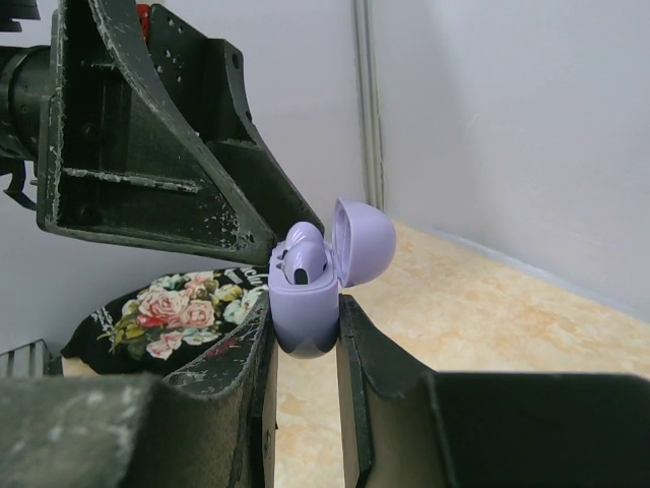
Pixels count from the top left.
Using depth, how far is the spot at column 19, row 106 from the spot at column 318, row 51?
(1) 364 mm (2) 702 mm
Answer:
2
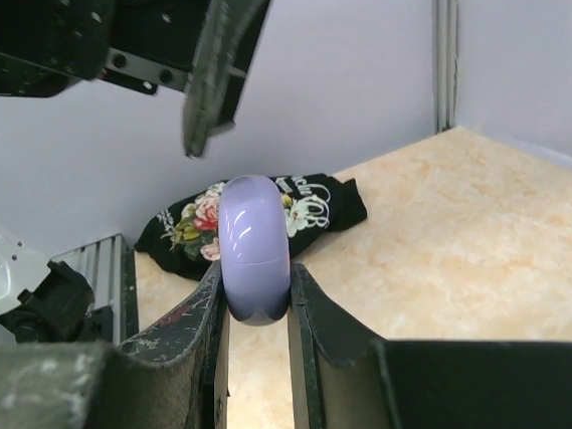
Using depth, how far is the spot at column 238, row 266 from the spot at column 54, row 19?
(1) 402 mm (2) 123 mm (3) 223 mm
Answer:
2
